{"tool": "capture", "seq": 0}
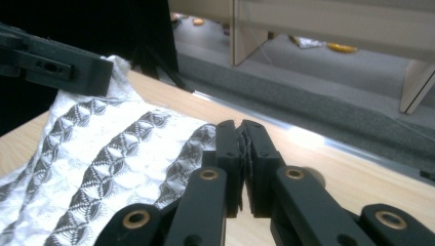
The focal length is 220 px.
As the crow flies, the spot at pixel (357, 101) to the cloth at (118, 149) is 161.3 centimeters.
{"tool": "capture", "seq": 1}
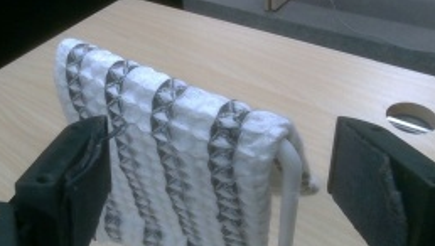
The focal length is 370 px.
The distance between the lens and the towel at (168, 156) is 18.3 centimeters.
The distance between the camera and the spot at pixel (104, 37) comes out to 59.3 centimeters.
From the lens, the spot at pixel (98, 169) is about 8.2 centimeters away.
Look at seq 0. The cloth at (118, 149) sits 11.1 centimeters from the camera.
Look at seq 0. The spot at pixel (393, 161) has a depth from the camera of 109.1 centimeters.
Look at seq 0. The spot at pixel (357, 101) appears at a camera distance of 141.2 centimeters.
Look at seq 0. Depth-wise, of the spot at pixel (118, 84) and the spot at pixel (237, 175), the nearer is the spot at pixel (237, 175).
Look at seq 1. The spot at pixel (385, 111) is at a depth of 41.9 centimeters.
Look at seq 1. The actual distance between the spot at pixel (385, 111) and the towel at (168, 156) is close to 31.6 centimeters.
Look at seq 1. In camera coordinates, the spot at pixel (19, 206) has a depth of 6.4 centimeters.
